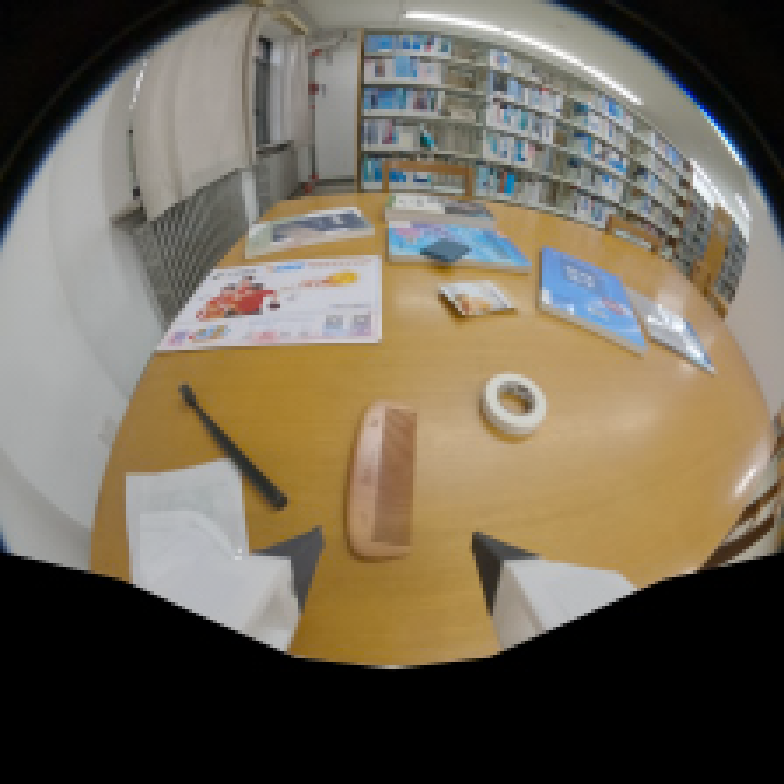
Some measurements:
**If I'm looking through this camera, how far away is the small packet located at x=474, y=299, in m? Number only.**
0.393

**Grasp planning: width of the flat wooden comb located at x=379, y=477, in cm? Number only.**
4.7

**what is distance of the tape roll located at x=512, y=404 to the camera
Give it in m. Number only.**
0.291

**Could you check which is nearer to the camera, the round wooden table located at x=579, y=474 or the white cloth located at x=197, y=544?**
white cloth

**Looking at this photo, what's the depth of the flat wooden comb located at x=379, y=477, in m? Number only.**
0.236

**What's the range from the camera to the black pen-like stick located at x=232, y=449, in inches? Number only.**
9.5

